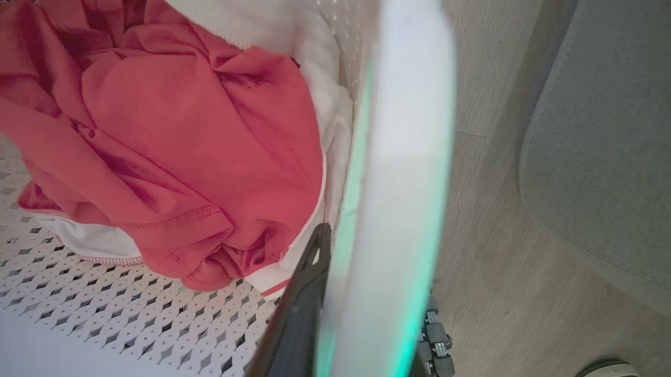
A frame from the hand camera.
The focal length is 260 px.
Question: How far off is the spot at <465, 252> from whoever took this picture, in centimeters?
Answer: It's about 40.2cm away.

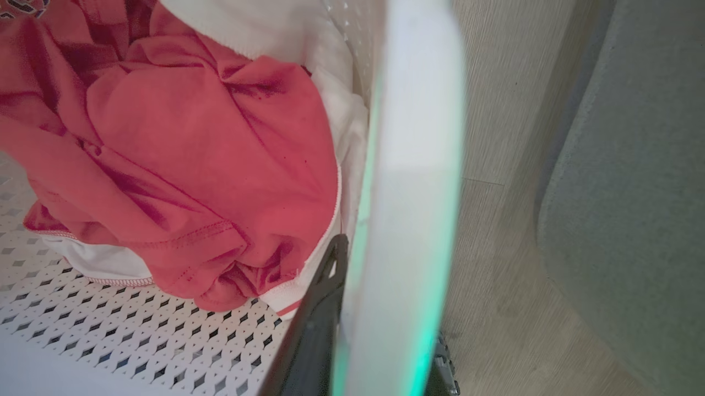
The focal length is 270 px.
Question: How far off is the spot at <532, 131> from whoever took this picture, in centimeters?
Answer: It's about 34.4cm away.

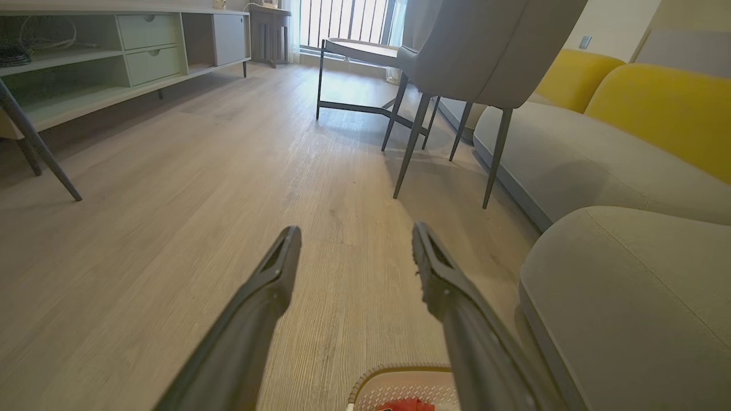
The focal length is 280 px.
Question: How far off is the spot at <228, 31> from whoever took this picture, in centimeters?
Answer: It's about 191.0cm away.

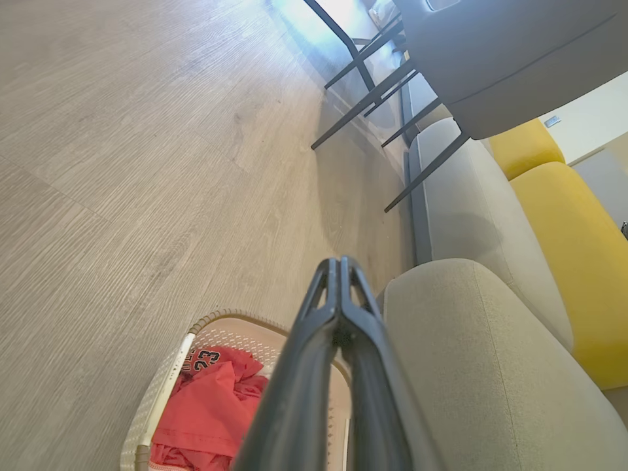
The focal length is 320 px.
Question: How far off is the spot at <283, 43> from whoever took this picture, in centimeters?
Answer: It's about 129.5cm away.

